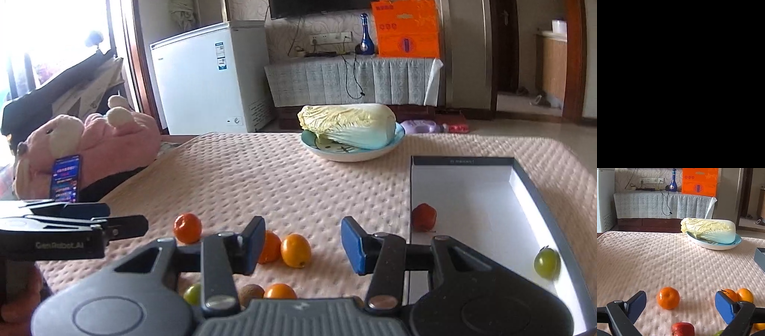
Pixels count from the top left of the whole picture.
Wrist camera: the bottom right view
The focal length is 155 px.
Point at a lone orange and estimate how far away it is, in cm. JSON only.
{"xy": [668, 298], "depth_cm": 25.5}
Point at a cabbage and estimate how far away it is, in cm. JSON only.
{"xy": [709, 230], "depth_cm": 51.3}
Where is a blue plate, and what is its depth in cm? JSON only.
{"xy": [738, 241], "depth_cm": 53.4}
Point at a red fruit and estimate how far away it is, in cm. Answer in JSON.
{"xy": [683, 329], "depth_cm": 19.9}
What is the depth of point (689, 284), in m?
0.338
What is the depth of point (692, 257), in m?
0.448
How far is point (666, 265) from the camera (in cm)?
40.0
